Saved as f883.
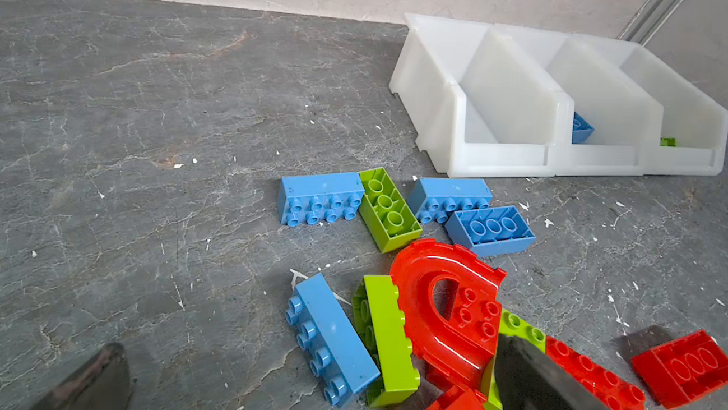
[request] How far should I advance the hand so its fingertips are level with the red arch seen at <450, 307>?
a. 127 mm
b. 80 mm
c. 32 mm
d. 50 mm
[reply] a
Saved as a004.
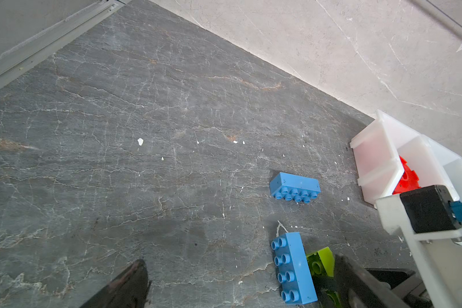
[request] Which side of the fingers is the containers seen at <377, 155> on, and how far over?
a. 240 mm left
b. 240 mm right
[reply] b
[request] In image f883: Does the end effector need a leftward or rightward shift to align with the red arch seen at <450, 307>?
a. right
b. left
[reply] a
